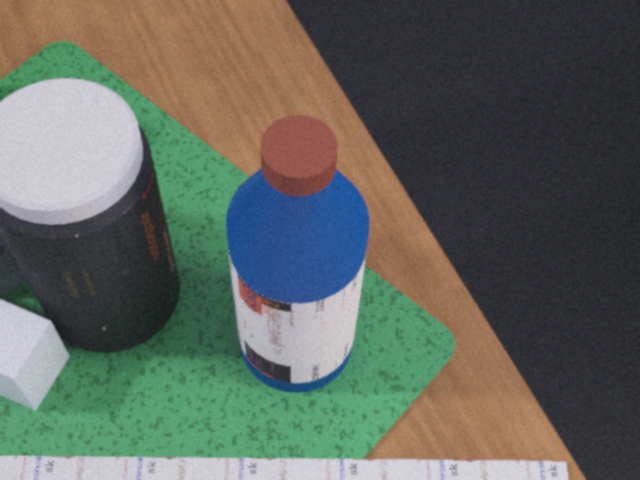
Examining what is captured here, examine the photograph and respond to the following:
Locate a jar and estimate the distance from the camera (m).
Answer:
(86, 214), 0.391 m

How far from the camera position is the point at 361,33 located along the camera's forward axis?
1440 mm

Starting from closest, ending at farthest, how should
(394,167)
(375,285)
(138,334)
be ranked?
1. (138,334)
2. (375,285)
3. (394,167)

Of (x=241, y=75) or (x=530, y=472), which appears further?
(x=241, y=75)

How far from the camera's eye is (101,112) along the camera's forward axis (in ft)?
1.330

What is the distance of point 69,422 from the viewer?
1.606 ft

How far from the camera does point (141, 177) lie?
1.344 feet

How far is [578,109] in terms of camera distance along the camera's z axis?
4.517ft

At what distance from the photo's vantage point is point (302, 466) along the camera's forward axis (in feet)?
1.578

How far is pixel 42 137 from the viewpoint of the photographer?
1.305 ft

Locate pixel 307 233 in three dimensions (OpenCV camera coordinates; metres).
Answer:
(-0.005, -0.003, 0.377)

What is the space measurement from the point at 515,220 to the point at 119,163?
953mm

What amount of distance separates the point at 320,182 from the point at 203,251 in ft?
0.658

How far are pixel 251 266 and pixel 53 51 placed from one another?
303mm

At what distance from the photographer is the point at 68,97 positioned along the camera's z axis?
0.409m

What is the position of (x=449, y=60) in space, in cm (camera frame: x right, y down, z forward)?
(19.9, -27.6, 141.8)

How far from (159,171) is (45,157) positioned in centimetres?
18.0

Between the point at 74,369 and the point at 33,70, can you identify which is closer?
the point at 74,369
